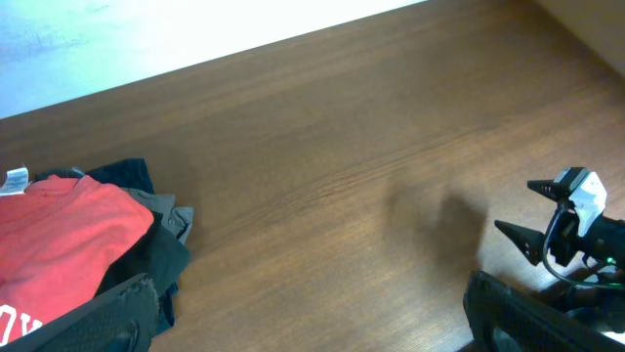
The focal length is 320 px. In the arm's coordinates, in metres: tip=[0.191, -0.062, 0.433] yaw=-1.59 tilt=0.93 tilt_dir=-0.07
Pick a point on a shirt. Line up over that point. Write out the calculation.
Shirt: pixel (59, 243)
Going straight down, the gripper lands at: (293, 329)
Gap right in the image ~ -0.286 m
Gap up in the image ~ 0.085 m
Image right, in the arm's axes = (cos(yaw), sin(yaw)) = (cos(-1.59), sin(-1.59)) = (-0.019, -1.000)
Image up, in the arm's axes = (-sin(yaw), cos(yaw)) = (1.000, -0.019)
Move = gap right * image right + gap up * image up = -0.286 * (-0.019, -1.000) + 0.085 * (1.000, -0.019) = (0.090, 0.284) m
New position = tip + move = (0.191, -0.062) + (0.090, 0.284) = (0.281, 0.222) m
Distance to move = sqrt(0.090**2 + 0.284**2) = 0.298 m
Lined up before moving (within 0.02 m)? 0.298 >= 0.02, so no
